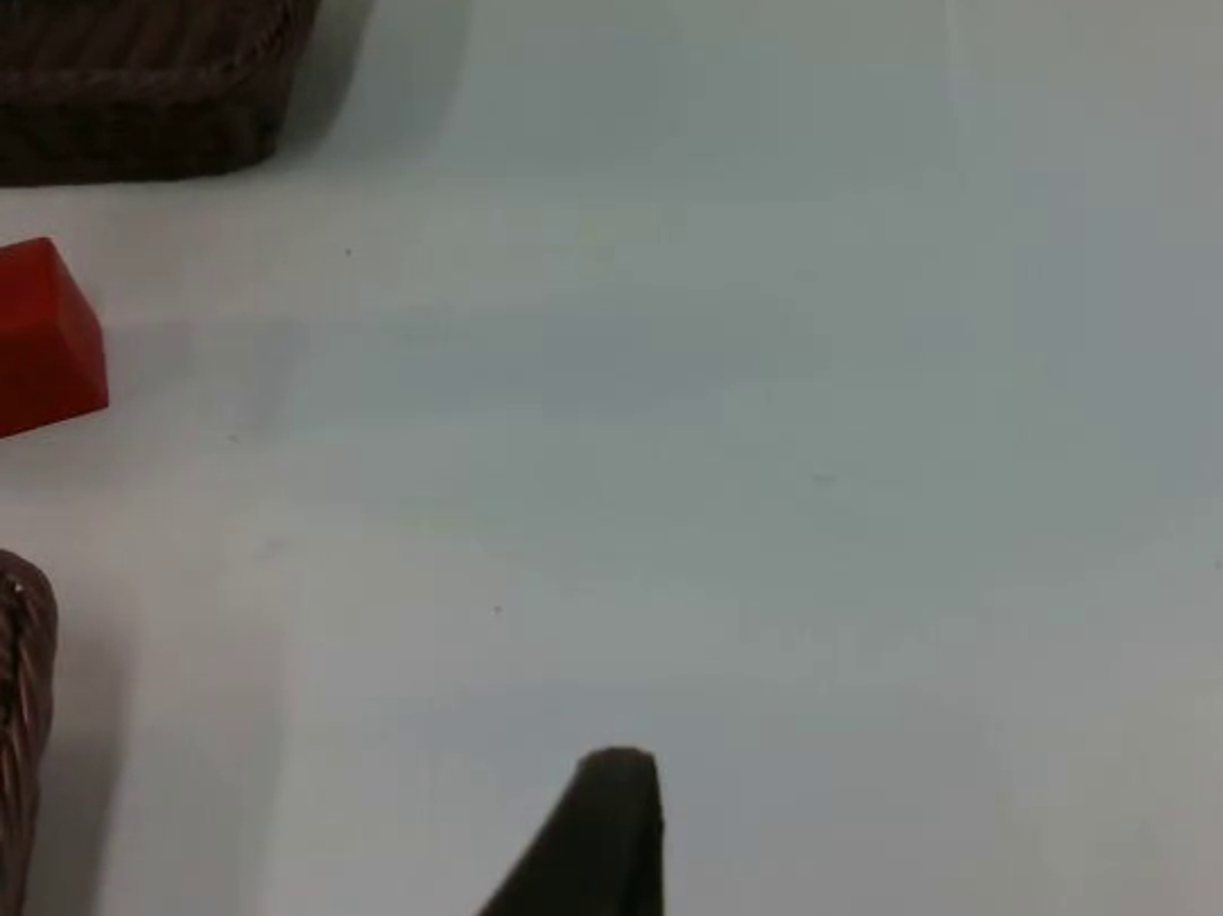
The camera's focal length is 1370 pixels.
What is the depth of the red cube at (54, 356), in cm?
52.0
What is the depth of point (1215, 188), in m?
0.58
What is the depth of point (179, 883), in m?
0.41
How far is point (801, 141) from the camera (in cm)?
61.9
